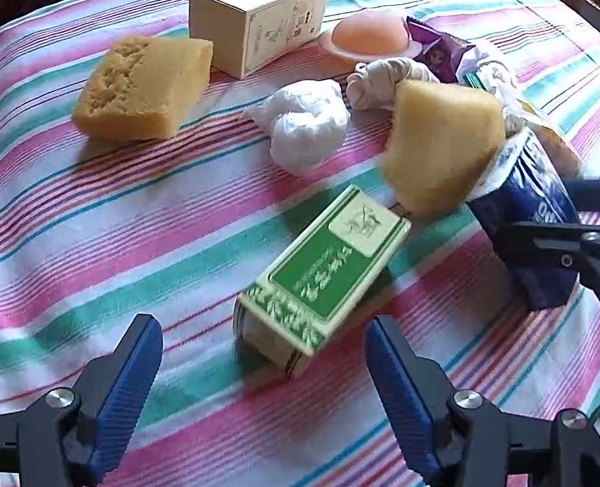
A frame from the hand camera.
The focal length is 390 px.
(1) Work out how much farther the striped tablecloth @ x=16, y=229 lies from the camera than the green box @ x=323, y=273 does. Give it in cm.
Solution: 2.2cm
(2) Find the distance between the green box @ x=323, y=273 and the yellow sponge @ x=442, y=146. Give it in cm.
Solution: 7.9cm
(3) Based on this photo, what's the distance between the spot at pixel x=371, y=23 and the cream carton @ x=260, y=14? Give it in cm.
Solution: 8.5cm
